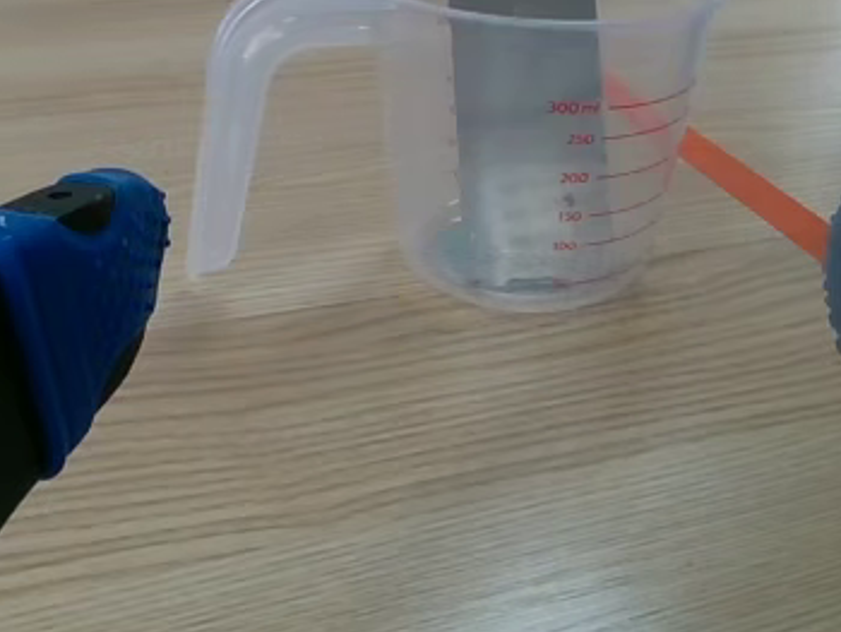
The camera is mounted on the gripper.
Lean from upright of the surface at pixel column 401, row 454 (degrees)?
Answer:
Roughly 90 degrees.
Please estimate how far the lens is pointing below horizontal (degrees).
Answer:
Roughly 34 degrees.
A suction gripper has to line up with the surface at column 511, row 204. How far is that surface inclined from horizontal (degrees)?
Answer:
Roughly 77 degrees.
